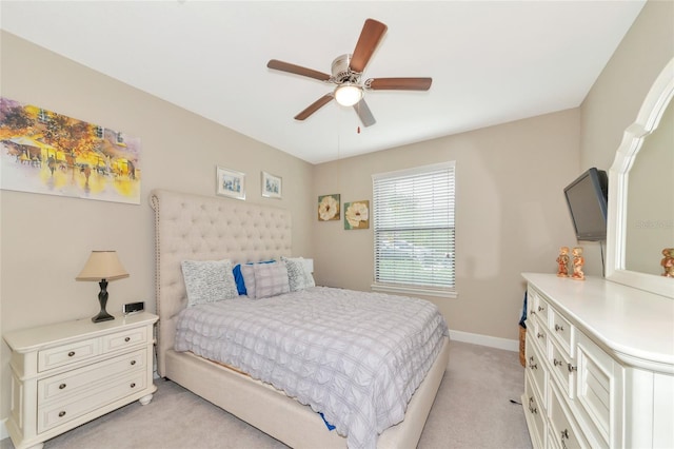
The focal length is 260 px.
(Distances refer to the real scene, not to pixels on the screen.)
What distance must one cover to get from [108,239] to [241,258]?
131cm

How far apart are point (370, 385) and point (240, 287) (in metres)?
2.01

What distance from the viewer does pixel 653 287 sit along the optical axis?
1358 millimetres

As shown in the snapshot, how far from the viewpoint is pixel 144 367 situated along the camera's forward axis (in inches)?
84.1

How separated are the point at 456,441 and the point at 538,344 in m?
0.86

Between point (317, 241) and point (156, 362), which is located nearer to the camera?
point (156, 362)

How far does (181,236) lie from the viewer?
2666 millimetres

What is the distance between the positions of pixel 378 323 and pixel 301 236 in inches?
113

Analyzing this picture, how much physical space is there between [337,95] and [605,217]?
2077 mm

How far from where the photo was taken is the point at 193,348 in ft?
7.46

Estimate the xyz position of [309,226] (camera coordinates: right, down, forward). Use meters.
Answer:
(-0.50, 0.03, 4.77)

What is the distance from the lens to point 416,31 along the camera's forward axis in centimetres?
180

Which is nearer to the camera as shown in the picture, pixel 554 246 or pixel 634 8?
pixel 634 8

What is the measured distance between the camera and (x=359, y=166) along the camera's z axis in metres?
4.38

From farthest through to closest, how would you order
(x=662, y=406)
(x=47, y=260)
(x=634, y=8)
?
(x=47, y=260) → (x=634, y=8) → (x=662, y=406)

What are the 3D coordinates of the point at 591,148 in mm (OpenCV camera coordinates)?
(2425, -728, 2512)

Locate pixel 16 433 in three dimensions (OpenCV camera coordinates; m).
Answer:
(-2.02, 1.32, 1.66)

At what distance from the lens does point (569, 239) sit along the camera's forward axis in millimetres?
2877

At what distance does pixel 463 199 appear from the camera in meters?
3.48

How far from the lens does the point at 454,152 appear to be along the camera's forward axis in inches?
140

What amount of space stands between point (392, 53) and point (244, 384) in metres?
2.69

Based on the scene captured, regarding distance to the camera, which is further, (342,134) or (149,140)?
(342,134)

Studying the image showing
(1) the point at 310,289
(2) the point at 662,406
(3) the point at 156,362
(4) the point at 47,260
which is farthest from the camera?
(1) the point at 310,289
